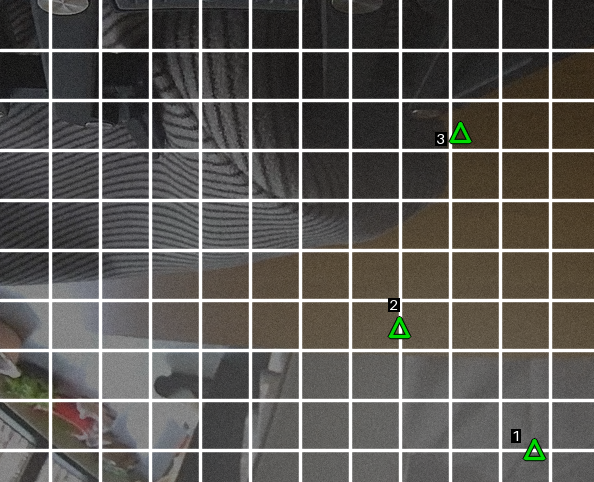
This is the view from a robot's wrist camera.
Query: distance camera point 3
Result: 248 millimeters
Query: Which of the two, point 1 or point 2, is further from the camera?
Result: point 1
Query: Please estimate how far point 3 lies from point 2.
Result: 176 millimeters
